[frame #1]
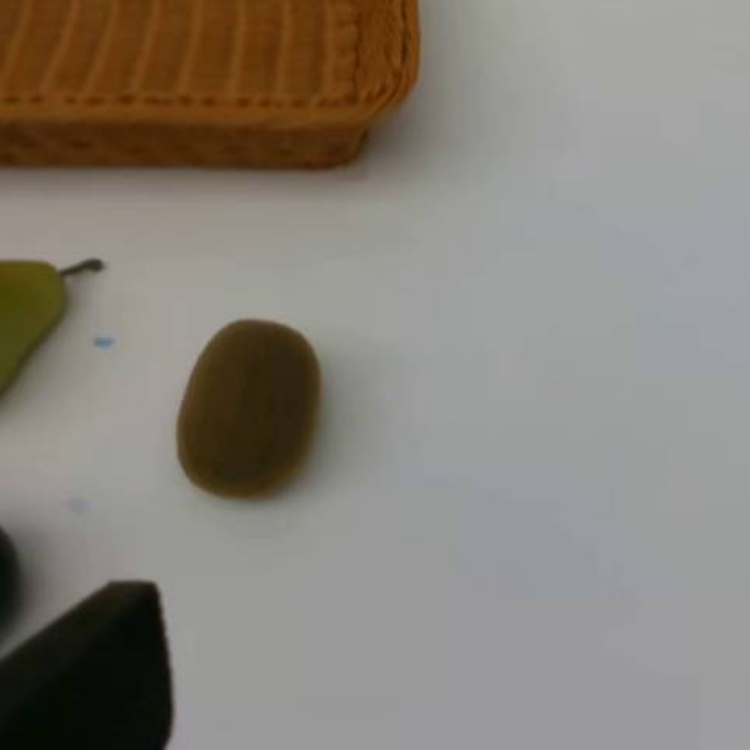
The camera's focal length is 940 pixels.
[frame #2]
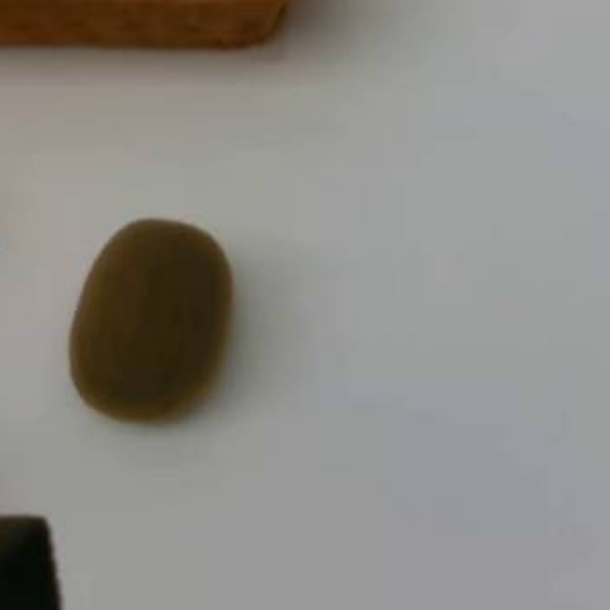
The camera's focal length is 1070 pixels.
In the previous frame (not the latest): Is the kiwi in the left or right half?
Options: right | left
left
